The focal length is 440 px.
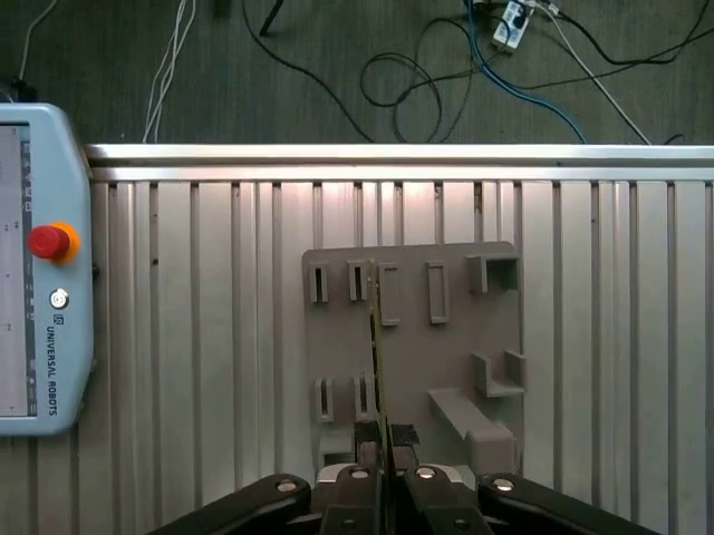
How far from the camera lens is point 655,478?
43.9cm

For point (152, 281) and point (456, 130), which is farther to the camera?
point (456, 130)

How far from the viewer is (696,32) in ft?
4.272

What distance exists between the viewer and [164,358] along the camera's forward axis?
425 millimetres

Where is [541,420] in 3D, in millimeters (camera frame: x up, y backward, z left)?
(-146, -436, -185)

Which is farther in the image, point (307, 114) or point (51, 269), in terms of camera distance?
point (307, 114)

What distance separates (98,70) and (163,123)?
0.243 meters

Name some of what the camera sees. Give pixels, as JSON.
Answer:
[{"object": "ram", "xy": [378, 357]}]

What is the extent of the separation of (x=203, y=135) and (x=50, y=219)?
957mm

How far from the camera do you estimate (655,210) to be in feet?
1.446

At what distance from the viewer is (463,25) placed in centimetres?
127.6

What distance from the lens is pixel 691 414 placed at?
440mm

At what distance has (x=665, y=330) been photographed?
44.0 centimetres

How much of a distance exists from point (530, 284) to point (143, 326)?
38.0cm

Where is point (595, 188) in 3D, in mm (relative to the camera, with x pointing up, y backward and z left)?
(86, -444, -243)

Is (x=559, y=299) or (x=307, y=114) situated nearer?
(x=559, y=299)

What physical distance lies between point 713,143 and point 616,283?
1.243 meters

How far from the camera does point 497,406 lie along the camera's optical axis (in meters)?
0.429
